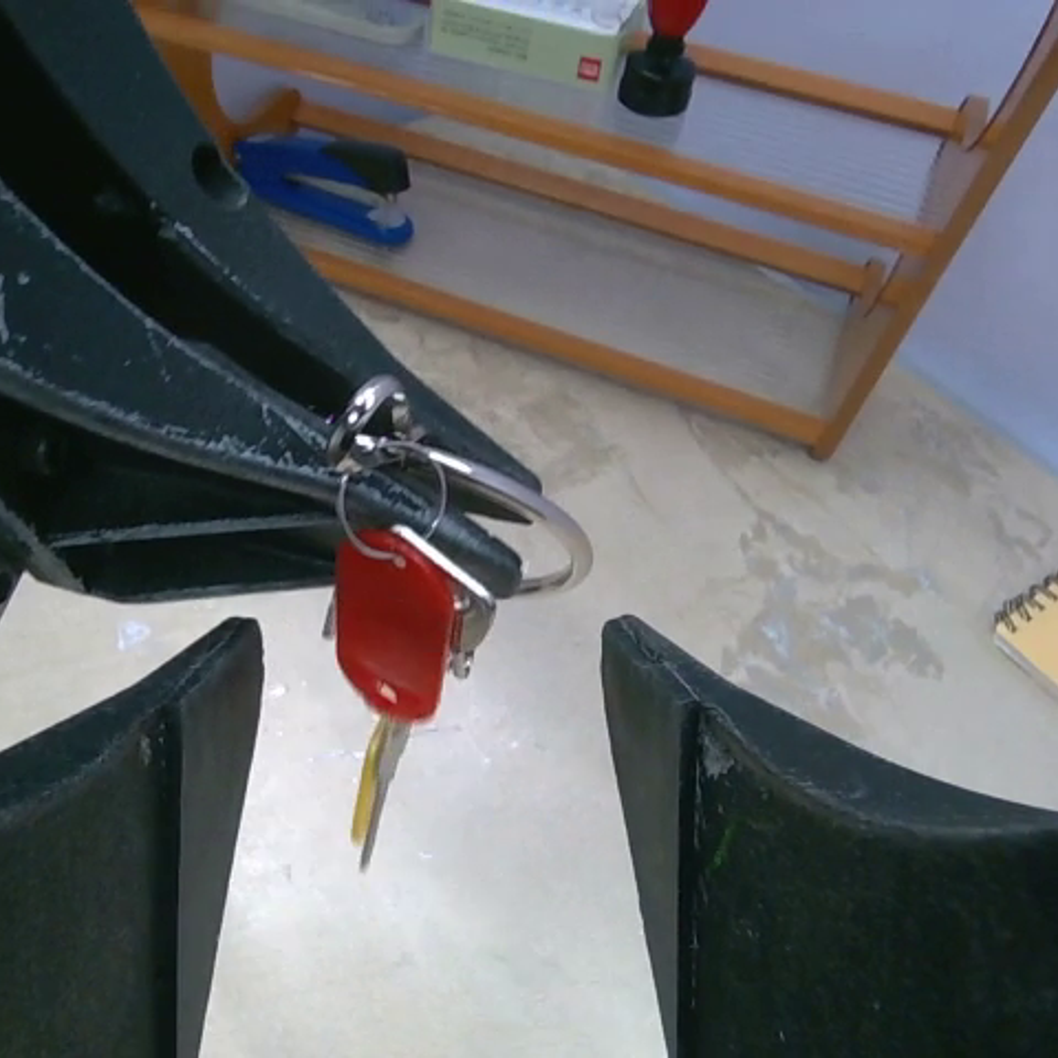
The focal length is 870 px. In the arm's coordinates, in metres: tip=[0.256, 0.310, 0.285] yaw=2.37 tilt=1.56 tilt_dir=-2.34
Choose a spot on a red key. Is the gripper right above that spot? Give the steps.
Red key: at (395, 607)
Where the gripper would land: (431, 632)
Gap right in the image ~ -0.006 m
Gap up in the image ~ -0.002 m
Image right, in the arm's axes = (cos(yaw), sin(yaw)) = (cos(2.37), sin(2.37)) = (-0.717, 0.697)
Image up, in the arm's axes = (-sin(yaw), cos(yaw)) = (-0.697, -0.717)
Move = gap right * image right + gap up * image up = -0.006 * (-0.717, 0.697) + (-0.002) * (-0.697, -0.717) = (0.006, -0.003) m
New position = tip + move = (0.256, 0.310) + (0.006, -0.003) = (0.262, 0.307) m
Length of the move = sqrt(0.006**2 + (-0.003)**2) = 0.007 m
Lined up (within 0.02 m)? 0.007 < 0.02, so yes
